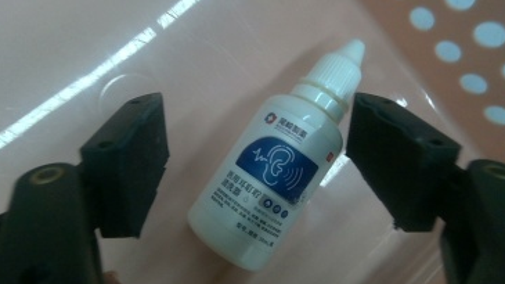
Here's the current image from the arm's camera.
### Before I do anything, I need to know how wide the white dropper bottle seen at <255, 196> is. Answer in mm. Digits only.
29

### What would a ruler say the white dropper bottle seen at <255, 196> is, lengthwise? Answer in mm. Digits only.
82

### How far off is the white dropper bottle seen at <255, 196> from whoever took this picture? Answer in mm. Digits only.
88

